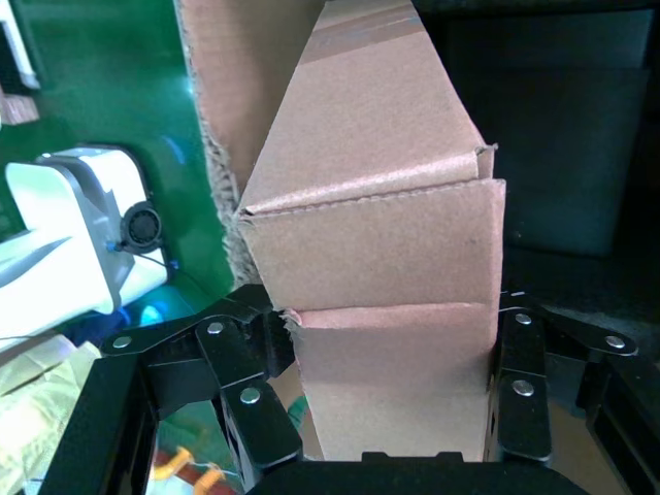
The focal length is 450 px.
### i need the depth for the surface at (63, 134)
roughly 210.2 cm

### Depth to the surface at (19, 137), please.
roughly 236.9 cm

### Give the range difference of the surface at (654, 178) relative to the surface at (538, 276).
roughly 10.3 cm

### How do the surface at (634, 145) and the surface at (385, 380) compare, which is closer to the camera?
the surface at (385, 380)

### distance from camera to the surface at (441, 42)?
roughly 39.2 cm

